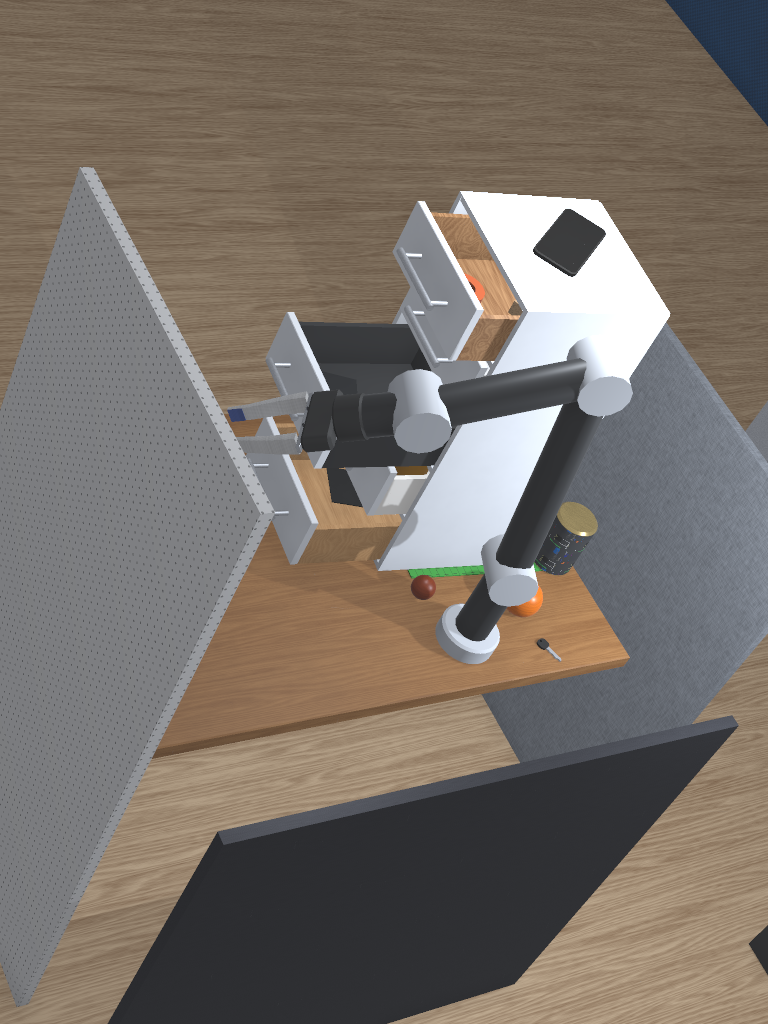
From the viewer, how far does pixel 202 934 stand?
2.475 metres

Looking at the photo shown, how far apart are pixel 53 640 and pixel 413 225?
2.621ft

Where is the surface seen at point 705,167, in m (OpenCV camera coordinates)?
(0.999, -1.070, 5.634)

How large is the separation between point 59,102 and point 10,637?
2.202 meters

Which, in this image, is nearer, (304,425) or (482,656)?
(304,425)

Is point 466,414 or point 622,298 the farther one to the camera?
point 622,298

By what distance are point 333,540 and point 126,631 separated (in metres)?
0.443

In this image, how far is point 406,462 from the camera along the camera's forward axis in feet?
8.812

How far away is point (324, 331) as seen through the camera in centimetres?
271.8

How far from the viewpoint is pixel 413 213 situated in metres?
2.596

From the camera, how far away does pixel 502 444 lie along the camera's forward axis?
8.895ft

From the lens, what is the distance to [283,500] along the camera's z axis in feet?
9.166

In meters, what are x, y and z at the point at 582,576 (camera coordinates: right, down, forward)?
(0.380, 0.123, 3.470)

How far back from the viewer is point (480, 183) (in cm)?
508.8

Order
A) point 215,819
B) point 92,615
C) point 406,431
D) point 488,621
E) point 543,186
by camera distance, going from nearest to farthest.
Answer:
point 406,431
point 92,615
point 488,621
point 215,819
point 543,186

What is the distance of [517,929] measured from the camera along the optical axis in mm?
3078

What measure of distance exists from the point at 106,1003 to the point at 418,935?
1.788 ft

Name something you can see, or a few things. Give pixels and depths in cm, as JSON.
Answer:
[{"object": "phone", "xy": [569, 242], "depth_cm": 262.4}, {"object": "can", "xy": [566, 538], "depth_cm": 294.4}]
